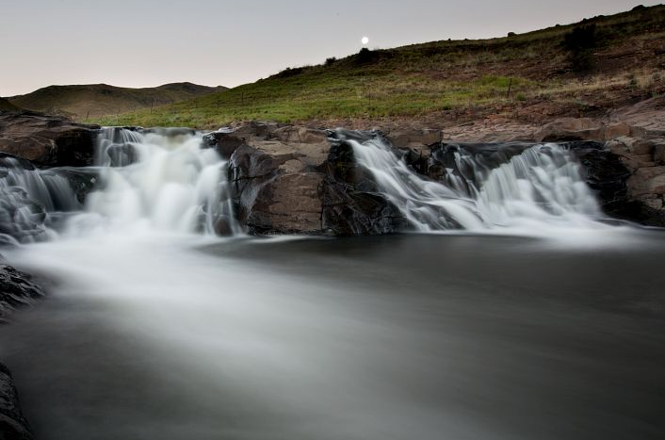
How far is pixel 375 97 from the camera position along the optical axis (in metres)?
31.5

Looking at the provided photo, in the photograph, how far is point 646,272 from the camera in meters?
7.25

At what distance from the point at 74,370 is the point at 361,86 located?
38648mm

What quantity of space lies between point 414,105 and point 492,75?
1605 cm

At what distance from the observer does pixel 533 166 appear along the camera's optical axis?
13239 mm

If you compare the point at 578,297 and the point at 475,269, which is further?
the point at 475,269

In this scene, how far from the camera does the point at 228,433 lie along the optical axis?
8.44 feet

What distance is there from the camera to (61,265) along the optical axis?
6.49m

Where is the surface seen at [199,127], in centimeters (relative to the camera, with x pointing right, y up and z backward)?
(-726, 503, -2271)

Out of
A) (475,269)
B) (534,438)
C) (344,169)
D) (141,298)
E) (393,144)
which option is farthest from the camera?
(393,144)

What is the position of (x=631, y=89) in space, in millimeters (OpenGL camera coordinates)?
(13577, 5984, -20256)

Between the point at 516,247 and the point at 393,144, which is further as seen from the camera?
the point at 393,144

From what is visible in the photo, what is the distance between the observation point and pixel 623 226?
11.4 m

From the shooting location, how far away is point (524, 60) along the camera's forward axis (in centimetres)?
4229

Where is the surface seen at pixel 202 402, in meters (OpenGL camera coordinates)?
(-0.91, -1.27, -2.92)

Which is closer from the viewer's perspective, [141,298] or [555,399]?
[555,399]

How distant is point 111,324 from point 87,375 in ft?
3.94

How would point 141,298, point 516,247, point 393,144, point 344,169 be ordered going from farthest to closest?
point 393,144 → point 344,169 → point 516,247 → point 141,298

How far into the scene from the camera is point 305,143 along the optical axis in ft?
36.2

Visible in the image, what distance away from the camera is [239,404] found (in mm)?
2958

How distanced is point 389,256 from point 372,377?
468cm

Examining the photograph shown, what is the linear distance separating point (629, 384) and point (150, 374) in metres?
3.72

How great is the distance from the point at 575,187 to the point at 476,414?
1160cm
